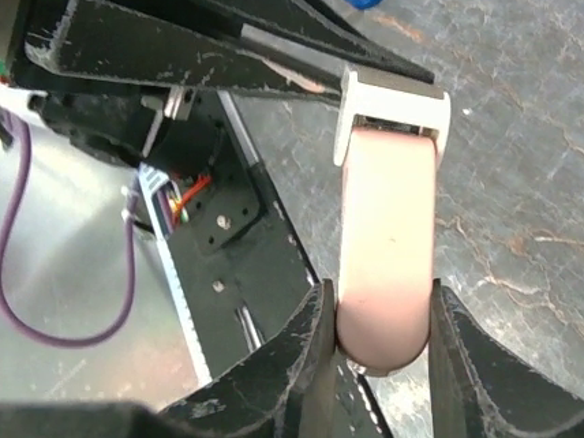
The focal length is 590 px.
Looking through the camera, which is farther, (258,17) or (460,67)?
(460,67)

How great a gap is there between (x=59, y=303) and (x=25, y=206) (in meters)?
0.15

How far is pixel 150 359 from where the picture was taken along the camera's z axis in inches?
20.69

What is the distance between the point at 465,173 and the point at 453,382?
329 mm

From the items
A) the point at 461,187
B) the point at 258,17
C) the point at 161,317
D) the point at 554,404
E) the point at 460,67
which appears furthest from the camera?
the point at 161,317

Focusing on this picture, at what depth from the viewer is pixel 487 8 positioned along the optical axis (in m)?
0.42

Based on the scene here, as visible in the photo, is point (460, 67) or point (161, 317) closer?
point (460, 67)

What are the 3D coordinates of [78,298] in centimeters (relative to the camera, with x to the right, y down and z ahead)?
(-20.3, 7.7, 61.3)

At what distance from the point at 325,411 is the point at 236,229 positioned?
407 millimetres

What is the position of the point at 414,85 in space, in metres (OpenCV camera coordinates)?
(0.033, -0.036, 0.157)

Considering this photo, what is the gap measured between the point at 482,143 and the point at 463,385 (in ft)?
1.11

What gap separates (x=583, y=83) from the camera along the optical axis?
35.7 centimetres

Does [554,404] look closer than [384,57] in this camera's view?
Yes

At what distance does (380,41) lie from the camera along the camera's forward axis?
1.557 feet

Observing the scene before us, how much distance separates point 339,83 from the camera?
0.20 m

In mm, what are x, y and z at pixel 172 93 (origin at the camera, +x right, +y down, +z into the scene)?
(-47, -50, 250)

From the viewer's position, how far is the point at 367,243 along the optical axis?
13.7 centimetres

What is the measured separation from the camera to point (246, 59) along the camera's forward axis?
0.611 feet

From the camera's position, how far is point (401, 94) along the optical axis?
14.7 cm

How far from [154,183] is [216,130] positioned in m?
0.10

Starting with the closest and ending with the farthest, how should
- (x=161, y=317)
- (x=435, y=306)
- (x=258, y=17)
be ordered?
1. (x=435, y=306)
2. (x=258, y=17)
3. (x=161, y=317)

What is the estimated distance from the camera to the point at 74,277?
62.6 centimetres

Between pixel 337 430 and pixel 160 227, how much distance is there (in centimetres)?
26.4
